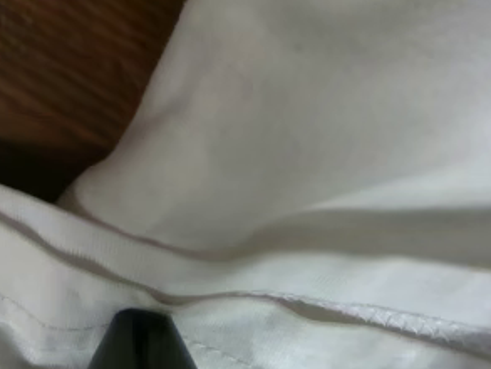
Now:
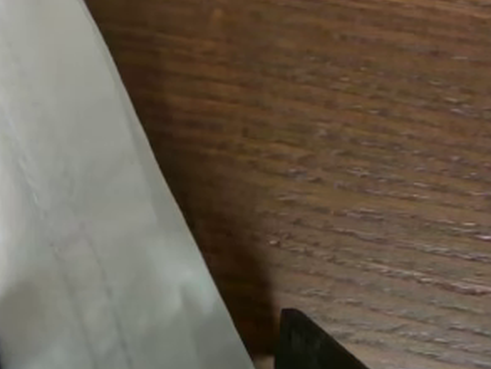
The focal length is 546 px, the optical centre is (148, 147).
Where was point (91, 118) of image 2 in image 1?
out of view
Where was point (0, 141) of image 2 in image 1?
out of view
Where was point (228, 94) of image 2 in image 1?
out of view
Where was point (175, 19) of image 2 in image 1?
out of view
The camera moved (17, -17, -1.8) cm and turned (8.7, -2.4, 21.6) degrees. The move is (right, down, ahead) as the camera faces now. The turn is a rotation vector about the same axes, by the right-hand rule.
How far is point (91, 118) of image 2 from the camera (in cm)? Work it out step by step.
Same point in image 1: out of view, so can't triangulate
Depth ≈ 9.8 cm
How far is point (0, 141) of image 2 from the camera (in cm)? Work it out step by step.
Same point in image 1: out of view, so can't triangulate
Depth ≈ 9.8 cm
